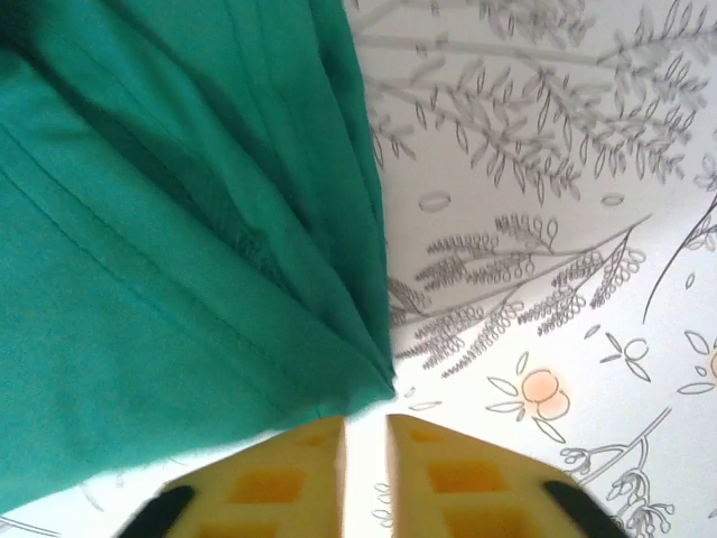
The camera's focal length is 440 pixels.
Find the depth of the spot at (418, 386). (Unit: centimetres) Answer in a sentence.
The spot at (418, 386) lies at roughly 12.1 centimetres from the camera.
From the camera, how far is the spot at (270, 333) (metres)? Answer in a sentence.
The depth of the spot at (270, 333) is 0.110 metres.
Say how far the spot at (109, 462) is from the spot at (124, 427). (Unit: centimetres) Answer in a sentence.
As the crow flies, the spot at (109, 462) to the spot at (124, 427) is 1.2 centimetres.
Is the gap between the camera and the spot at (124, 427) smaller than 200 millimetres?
Yes
